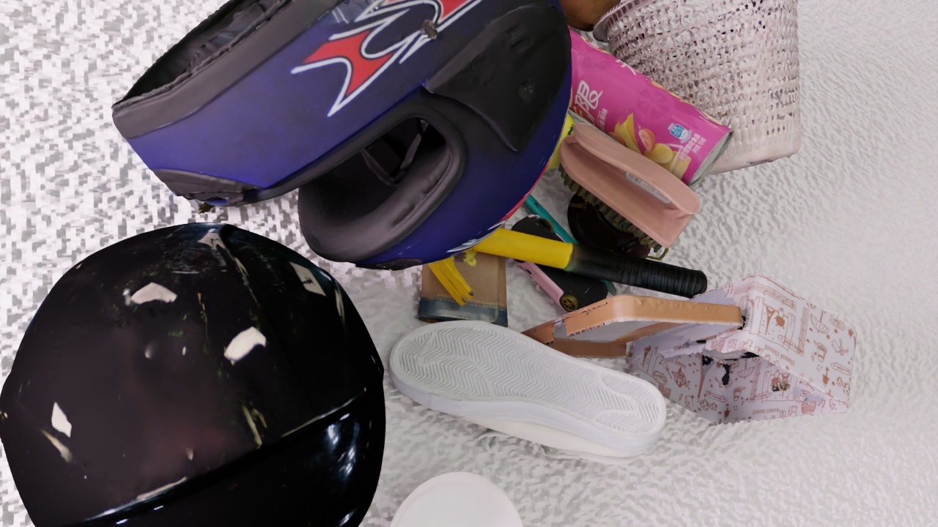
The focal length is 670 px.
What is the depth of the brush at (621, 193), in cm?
65.3
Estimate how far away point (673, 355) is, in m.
0.58
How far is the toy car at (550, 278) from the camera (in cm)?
68.4
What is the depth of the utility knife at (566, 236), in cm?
70.8
